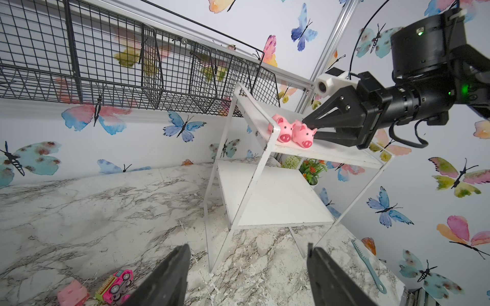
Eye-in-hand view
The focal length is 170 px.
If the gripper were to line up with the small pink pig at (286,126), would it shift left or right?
Confirmed: right.
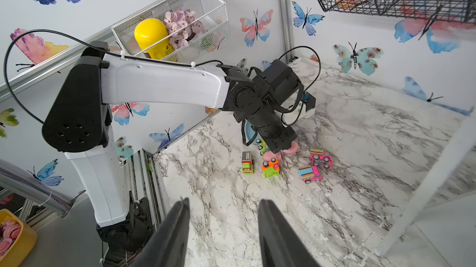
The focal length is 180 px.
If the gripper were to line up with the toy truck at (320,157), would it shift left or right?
Confirmed: right.
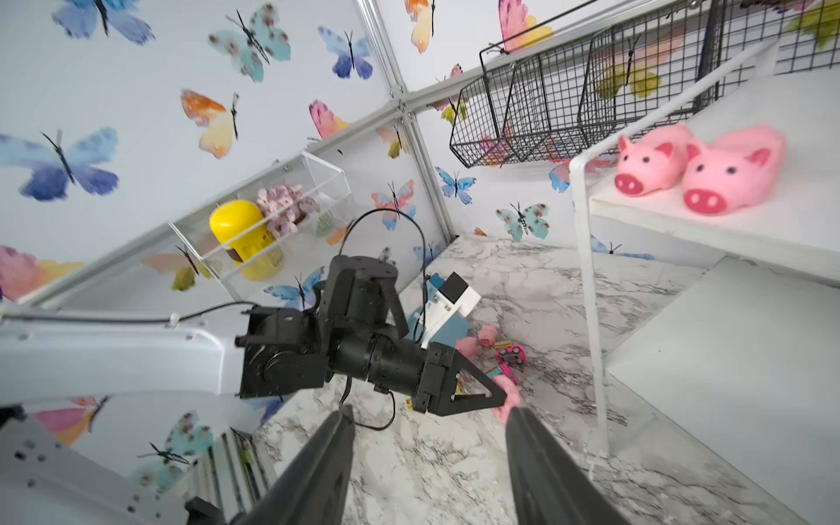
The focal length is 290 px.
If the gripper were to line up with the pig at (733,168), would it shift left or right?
Confirmed: right.
